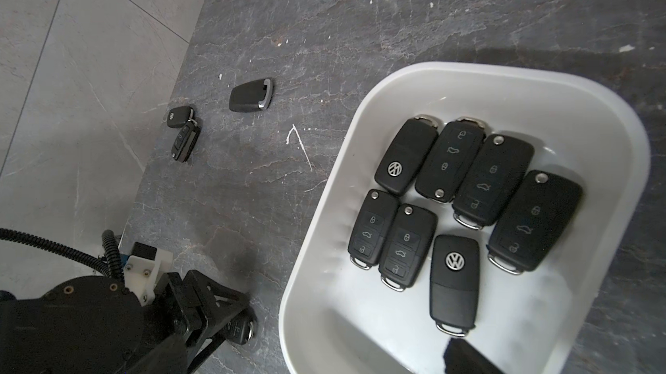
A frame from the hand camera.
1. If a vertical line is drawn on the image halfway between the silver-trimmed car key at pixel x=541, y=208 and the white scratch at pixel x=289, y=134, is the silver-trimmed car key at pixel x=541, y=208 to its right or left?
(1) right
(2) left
(1)
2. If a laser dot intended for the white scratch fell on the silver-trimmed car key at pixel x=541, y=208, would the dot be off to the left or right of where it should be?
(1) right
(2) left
(1)
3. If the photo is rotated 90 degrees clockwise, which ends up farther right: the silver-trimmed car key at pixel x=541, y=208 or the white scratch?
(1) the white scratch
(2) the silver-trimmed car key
(1)
